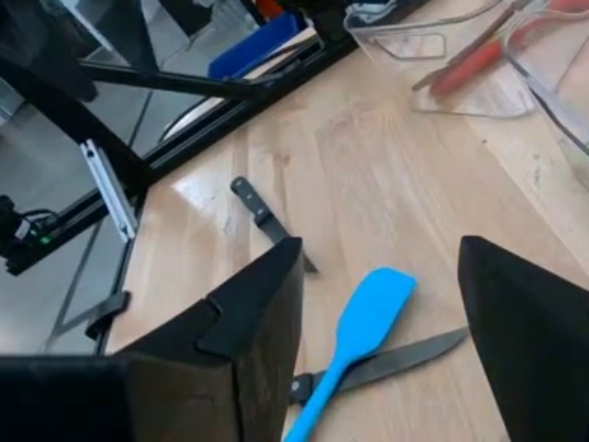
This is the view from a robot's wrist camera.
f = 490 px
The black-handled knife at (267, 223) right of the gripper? no
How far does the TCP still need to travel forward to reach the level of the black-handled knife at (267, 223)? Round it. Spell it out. thirty-three centimetres
